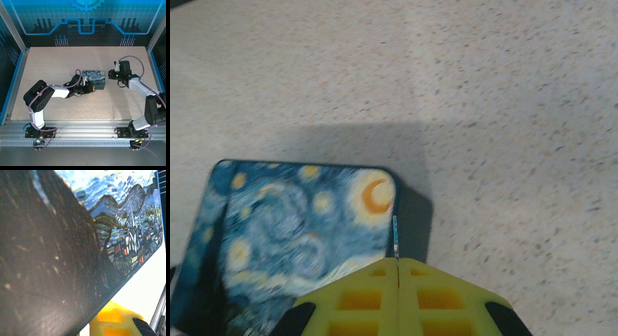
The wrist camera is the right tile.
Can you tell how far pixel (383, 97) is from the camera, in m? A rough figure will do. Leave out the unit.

0.27

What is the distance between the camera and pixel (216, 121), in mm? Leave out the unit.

377

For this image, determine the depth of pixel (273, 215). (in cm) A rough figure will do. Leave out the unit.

18

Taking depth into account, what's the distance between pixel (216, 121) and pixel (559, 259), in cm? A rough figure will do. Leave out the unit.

43

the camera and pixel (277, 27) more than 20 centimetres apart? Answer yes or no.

Yes

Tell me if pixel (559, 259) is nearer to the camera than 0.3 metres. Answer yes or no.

Yes

